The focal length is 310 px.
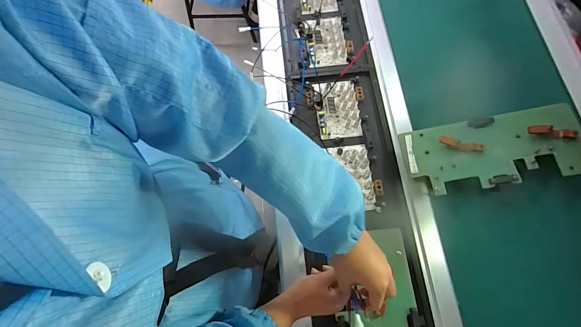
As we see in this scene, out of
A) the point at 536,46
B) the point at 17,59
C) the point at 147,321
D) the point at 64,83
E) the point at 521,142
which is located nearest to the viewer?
the point at 17,59

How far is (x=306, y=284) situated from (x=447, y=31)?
0.693 meters

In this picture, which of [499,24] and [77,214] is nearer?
[77,214]

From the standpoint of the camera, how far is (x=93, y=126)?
0.208 metres

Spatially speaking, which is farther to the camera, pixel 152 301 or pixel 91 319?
pixel 152 301

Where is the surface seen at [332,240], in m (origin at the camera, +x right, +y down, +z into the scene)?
(0.049, 0.090, 0.361)

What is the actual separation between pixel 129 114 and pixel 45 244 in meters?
0.108

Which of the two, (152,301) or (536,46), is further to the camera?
(536,46)

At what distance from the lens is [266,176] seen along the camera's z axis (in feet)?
1.031

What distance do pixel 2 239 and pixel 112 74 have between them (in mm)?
109

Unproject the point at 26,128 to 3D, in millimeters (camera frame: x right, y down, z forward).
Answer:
(-148, -20, 172)

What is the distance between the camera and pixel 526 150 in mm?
550

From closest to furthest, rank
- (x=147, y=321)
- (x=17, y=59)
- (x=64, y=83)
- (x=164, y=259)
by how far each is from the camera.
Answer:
(x=17, y=59) → (x=64, y=83) → (x=147, y=321) → (x=164, y=259)

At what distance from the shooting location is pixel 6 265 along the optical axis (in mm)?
137

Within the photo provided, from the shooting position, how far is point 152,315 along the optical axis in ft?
0.775

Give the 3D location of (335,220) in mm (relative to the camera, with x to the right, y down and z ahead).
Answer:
(51, 66, 353)

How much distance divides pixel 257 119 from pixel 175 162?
0.206 metres

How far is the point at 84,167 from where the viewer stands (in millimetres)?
203

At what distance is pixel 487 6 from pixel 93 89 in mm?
831

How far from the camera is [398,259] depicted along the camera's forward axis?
0.527m

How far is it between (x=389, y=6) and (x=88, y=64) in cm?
82.6

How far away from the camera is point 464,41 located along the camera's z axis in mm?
747

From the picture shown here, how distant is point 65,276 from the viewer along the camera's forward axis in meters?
0.158
